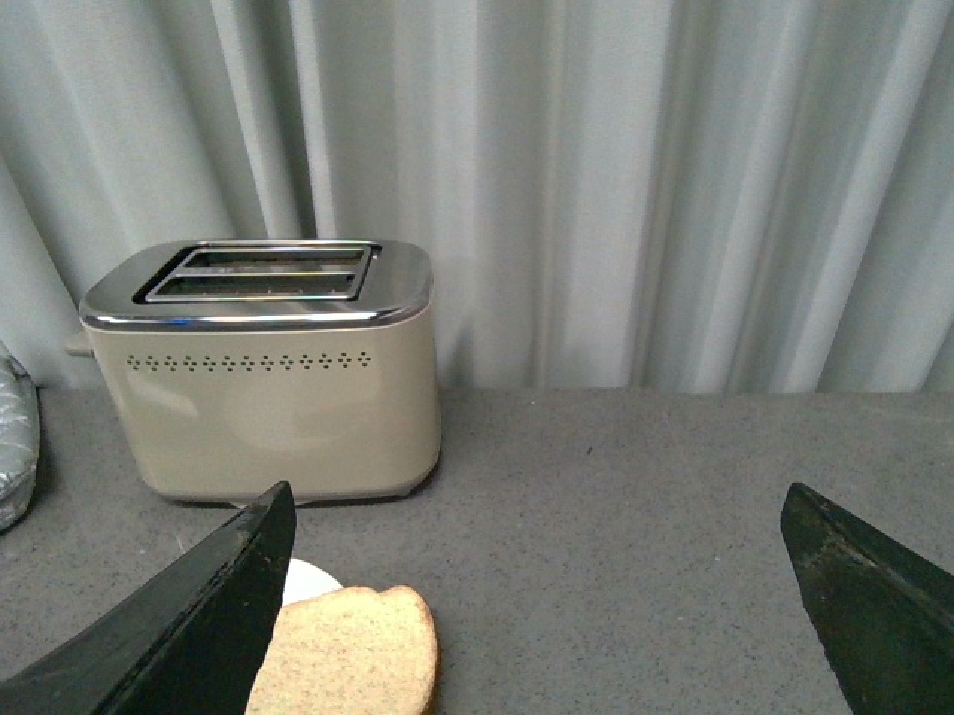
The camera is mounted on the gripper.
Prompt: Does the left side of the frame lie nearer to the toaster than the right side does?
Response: yes

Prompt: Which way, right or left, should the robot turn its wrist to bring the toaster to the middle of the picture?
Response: left

